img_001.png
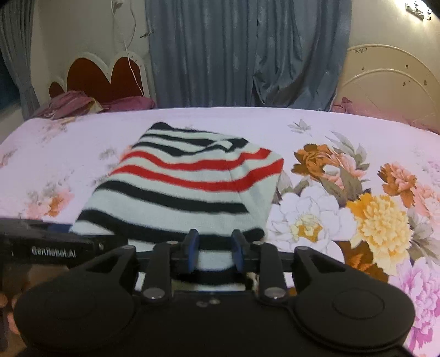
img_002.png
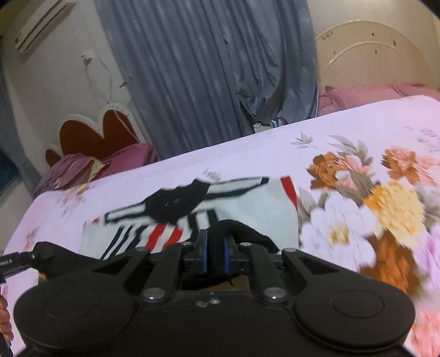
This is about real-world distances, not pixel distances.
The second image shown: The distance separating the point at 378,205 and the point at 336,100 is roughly 52.6 inches.
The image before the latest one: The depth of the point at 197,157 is 10.9 inches.
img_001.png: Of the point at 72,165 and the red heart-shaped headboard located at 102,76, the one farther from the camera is the red heart-shaped headboard located at 102,76.
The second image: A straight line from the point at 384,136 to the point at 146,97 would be 60.4 inches long.
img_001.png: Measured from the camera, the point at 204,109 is 19.6 inches away.
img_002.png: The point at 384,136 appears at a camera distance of 13.3 inches.
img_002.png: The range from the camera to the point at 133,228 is 14.4 inches.
